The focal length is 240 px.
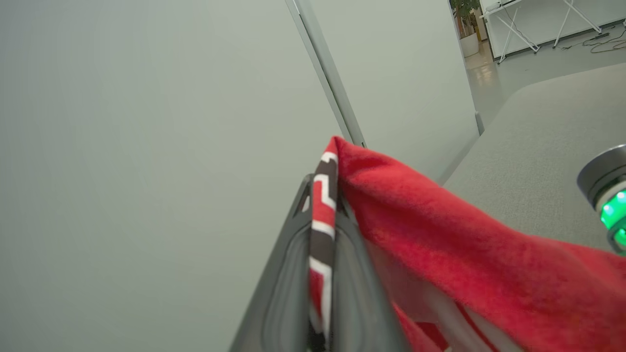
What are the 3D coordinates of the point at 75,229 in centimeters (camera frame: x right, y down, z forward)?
(-38.7, 10.2, 36.6)

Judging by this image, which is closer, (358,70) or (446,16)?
(358,70)

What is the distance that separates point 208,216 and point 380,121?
2.081ft

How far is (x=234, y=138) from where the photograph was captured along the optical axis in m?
0.538

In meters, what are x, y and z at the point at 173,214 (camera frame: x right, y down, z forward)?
(-0.273, 0.093, 0.458)

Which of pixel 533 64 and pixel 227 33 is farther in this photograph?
pixel 533 64

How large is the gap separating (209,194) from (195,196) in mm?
28

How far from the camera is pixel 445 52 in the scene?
1.112 m

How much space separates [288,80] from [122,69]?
35.8 centimetres

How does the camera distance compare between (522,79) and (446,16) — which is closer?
(446,16)

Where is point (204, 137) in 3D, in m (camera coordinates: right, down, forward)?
(-0.229, -0.062, 0.499)

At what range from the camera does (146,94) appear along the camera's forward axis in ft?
1.426

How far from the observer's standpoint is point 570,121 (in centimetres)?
58.8

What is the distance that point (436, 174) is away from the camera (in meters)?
1.040

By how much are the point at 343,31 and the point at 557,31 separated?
3397 millimetres

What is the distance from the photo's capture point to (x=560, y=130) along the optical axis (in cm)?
57.9

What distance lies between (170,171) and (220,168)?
97 millimetres

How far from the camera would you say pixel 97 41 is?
389 millimetres

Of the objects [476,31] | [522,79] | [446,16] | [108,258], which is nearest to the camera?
[108,258]

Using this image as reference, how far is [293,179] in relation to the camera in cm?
63.0

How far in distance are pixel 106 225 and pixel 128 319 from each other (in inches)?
6.94

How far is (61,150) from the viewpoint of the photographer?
1.175 feet

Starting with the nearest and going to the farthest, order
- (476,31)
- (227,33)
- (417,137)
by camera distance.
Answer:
(227,33), (417,137), (476,31)
